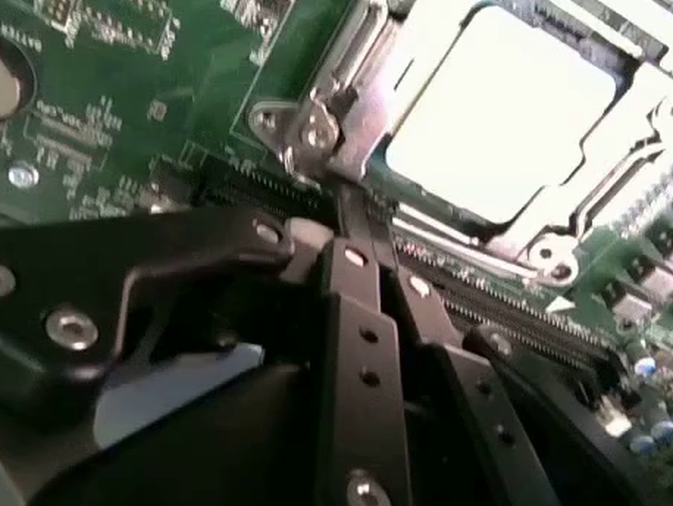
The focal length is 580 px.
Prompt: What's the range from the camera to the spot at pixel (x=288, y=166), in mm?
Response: 147 mm

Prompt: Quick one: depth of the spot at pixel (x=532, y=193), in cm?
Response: 15 cm

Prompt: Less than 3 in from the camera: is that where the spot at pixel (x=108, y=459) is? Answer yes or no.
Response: Yes

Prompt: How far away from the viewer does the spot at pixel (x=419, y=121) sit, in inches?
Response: 5 in

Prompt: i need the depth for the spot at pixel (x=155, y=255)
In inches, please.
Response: 3 in

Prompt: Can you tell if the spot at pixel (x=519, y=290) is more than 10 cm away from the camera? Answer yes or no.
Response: Yes

